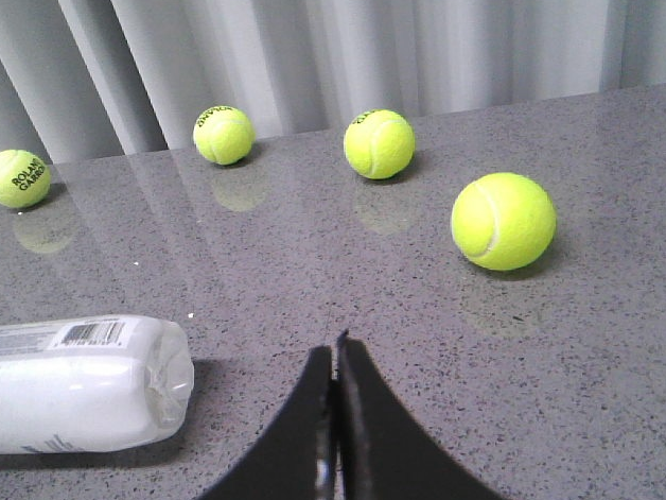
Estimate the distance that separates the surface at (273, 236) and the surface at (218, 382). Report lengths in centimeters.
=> Roughly 16.5 centimeters
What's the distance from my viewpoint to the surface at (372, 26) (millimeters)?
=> Roughly 598 millimeters
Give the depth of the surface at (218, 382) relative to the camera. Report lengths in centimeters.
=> Roughly 33.2 centimeters
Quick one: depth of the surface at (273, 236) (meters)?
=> Roughly 0.465 meters
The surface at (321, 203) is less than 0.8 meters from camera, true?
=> Yes
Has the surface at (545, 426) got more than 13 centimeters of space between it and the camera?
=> Yes
